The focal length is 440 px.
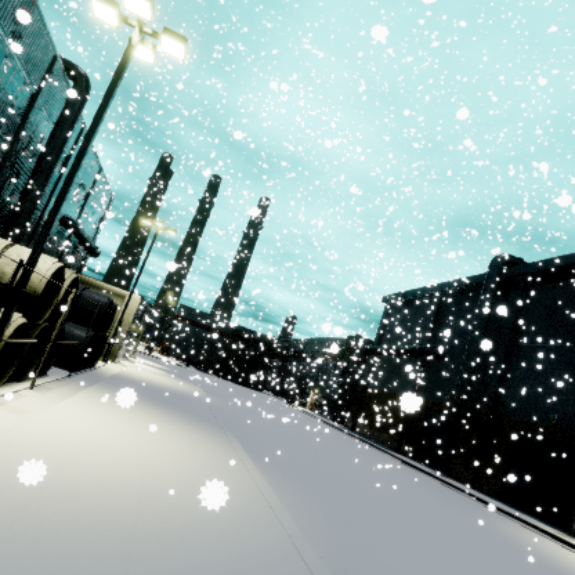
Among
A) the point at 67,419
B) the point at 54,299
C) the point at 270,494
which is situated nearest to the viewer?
the point at 270,494

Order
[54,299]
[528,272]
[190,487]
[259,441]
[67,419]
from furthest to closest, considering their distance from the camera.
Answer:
[528,272]
[259,441]
[54,299]
[67,419]
[190,487]

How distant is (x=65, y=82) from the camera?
27.4 meters

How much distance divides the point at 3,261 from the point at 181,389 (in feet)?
55.8

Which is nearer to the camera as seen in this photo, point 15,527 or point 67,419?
point 15,527

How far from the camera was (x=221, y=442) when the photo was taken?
538 inches

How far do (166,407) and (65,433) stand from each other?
8.68 meters

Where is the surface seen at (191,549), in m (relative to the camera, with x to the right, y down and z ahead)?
(-1.21, 3.34, 5.48)

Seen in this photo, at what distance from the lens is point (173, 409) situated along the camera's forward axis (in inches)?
680

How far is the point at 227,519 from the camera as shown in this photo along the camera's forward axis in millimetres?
7038

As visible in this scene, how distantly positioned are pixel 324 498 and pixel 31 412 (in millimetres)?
7825

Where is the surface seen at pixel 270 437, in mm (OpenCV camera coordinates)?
(-811, 7295, 21013)

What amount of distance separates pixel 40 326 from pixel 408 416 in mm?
32355

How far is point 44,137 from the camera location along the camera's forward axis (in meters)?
27.8

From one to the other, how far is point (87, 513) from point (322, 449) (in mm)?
19197

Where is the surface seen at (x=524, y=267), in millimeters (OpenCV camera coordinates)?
(16640, -1307, 30713)

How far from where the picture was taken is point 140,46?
12525 millimetres

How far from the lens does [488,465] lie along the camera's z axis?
27.7 m

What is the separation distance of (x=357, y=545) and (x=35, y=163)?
26.4 metres

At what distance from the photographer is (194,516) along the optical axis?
669 cm

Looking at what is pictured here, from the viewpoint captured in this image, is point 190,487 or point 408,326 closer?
point 190,487

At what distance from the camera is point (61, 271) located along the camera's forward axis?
527 inches

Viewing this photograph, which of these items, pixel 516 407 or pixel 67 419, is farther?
pixel 516 407
